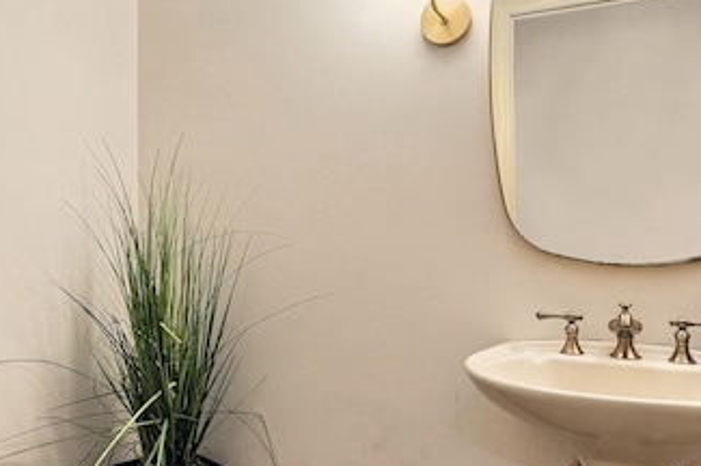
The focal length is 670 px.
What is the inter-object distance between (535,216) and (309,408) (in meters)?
0.78

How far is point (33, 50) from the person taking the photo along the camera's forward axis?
1.68m

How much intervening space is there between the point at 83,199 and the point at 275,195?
0.54m

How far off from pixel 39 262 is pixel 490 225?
1.14 metres

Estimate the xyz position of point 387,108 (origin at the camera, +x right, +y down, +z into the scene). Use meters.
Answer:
(0.09, -0.31, 1.72)

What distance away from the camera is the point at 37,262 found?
5.55 feet

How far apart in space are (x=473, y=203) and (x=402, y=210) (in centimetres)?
18

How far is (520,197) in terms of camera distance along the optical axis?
157 centimetres

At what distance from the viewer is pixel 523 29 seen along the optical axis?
1578 mm

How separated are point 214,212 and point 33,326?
1.91 ft

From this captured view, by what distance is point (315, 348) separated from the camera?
1.81 metres

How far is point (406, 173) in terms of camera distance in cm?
169

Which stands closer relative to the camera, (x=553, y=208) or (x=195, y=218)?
(x=553, y=208)

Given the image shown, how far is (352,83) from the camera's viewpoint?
1.76 metres

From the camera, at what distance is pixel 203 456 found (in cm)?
196

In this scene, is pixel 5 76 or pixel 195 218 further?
pixel 195 218

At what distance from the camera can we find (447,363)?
1.65 m

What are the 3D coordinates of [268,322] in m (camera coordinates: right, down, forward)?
(-0.23, 0.25, 1.87)

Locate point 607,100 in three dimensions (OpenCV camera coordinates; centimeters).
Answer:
(55, -29, 152)

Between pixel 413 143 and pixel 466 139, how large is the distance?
5.3 inches
